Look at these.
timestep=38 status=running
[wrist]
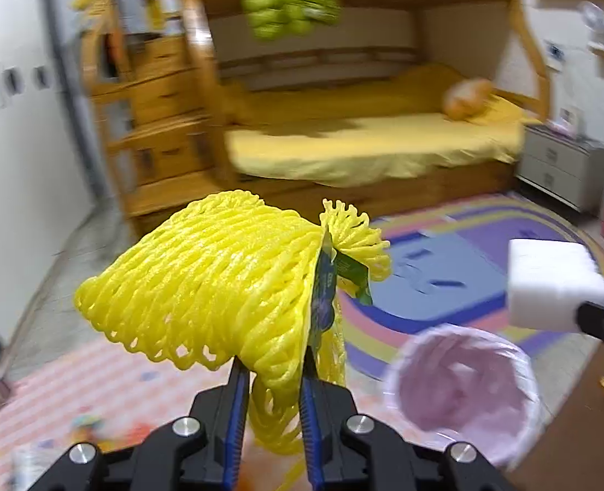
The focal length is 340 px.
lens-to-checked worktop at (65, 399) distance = 0.31 m
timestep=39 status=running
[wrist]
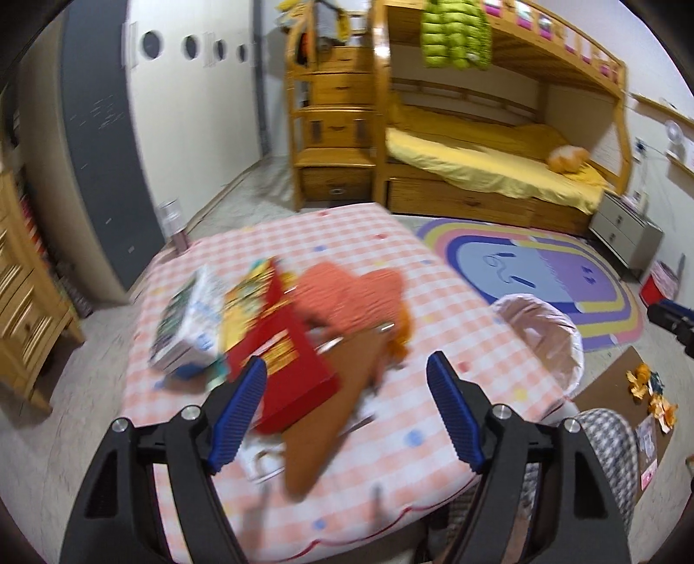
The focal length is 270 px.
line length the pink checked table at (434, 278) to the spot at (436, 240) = 0.95 m
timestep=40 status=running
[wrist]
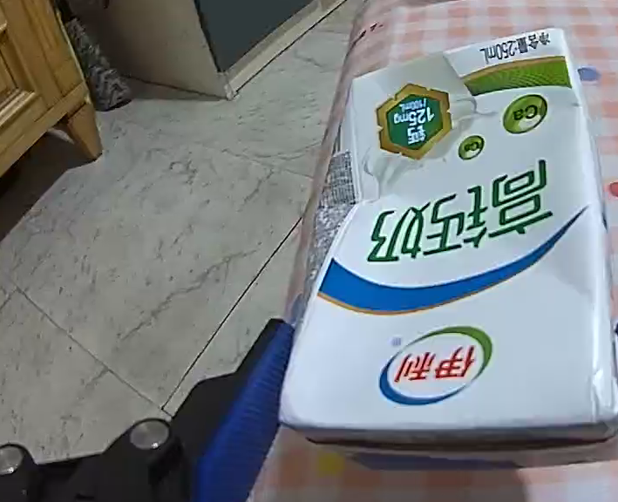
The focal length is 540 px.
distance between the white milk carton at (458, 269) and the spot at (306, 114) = 0.96 m
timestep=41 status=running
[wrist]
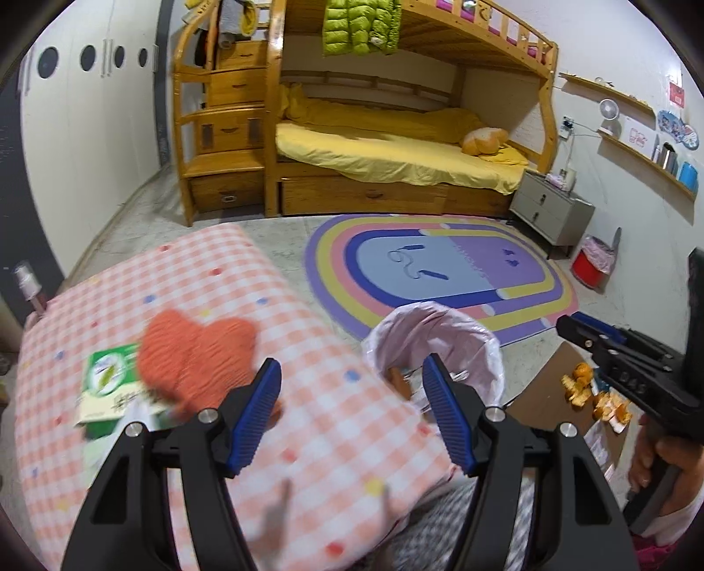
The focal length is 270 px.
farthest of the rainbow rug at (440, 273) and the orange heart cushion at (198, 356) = the rainbow rug
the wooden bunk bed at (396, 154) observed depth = 1.24 m
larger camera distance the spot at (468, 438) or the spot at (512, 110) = the spot at (512, 110)
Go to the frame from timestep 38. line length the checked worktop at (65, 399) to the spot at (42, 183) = 1.71 m
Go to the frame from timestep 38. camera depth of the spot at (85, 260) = 1.57 m
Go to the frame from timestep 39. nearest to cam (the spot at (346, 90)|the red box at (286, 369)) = the red box at (286, 369)
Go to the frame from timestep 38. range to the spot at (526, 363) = 0.45 m
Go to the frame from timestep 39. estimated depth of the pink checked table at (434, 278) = 0.34 m
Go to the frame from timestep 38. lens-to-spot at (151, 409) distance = 0.30 m
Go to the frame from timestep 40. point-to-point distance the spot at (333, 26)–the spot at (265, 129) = 0.40 m
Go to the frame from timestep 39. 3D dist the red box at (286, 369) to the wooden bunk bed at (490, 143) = 2.44 m
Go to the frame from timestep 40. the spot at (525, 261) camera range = 0.10 m
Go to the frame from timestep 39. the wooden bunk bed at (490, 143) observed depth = 1.78 m
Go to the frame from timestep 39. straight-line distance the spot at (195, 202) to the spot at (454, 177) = 1.45 m
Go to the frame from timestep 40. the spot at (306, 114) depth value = 1.02 m
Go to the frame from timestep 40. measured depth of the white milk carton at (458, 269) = 0.10 m
